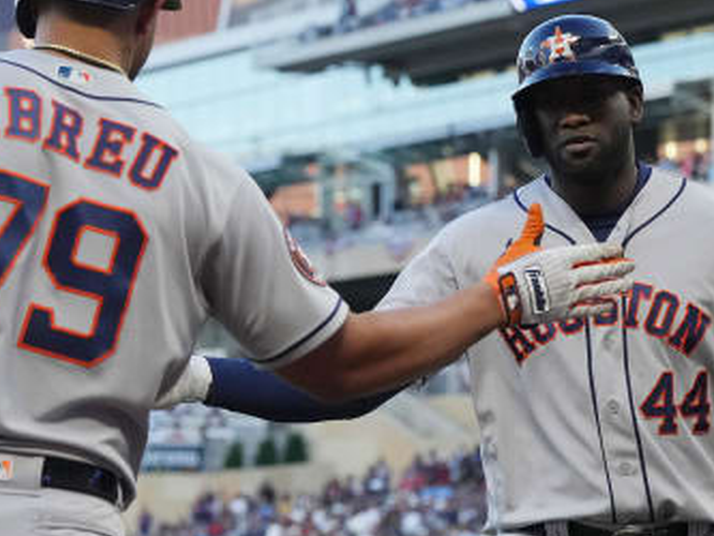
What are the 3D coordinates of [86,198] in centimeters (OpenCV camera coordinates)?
(-47, -12, 287)

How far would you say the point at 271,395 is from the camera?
4075 mm

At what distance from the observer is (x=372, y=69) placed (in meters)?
48.0

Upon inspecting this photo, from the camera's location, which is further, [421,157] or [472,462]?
[421,157]

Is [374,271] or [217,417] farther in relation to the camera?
[374,271]

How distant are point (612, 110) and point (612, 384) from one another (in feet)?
2.62

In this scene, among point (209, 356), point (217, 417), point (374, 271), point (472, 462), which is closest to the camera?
point (209, 356)

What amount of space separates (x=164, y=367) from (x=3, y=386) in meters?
0.32

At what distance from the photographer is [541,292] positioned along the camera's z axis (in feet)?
10.9

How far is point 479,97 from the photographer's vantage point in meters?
45.6

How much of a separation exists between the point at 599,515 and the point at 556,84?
1.22 m

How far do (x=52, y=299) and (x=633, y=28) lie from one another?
40.7 m

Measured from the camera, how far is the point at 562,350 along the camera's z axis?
4.50 metres

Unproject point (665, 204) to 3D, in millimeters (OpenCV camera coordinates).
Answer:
(862, -177, 4678)

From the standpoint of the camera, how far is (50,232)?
9.29ft

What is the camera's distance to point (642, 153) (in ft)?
144

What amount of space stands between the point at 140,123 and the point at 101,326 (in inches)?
15.5

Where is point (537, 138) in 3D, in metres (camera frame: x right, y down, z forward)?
(0.53, -0.38, 4.90)

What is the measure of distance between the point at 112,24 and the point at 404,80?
1767 inches

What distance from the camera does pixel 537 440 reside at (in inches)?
177

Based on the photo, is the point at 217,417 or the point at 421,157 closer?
the point at 217,417

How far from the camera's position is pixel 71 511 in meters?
2.84

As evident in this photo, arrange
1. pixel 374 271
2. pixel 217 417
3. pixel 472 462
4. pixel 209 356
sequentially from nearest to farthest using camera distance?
1. pixel 209 356
2. pixel 472 462
3. pixel 217 417
4. pixel 374 271
